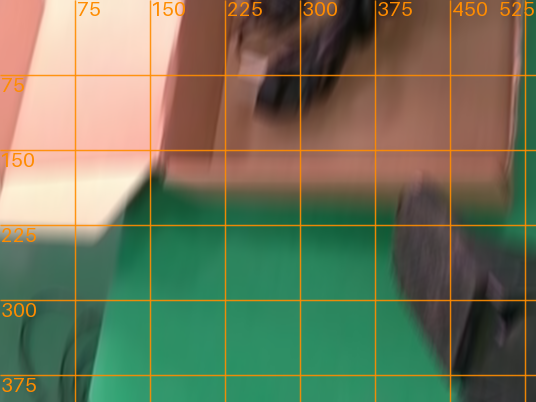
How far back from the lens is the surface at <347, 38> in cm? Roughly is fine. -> 42 cm.
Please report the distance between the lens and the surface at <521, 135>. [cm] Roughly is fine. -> Roughly 40 cm.
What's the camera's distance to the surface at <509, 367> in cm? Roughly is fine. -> It's roughly 11 cm from the lens.
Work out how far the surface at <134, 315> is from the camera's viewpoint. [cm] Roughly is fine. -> About 44 cm.
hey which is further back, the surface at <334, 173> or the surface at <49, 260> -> The surface at <49, 260> is further away.
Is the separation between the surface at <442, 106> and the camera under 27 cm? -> No
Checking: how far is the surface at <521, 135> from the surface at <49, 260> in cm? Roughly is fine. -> They're about 109 cm apart.
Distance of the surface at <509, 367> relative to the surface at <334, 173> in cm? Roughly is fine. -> That's roughly 28 cm.
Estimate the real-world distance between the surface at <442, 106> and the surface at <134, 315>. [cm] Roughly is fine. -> Around 22 cm.
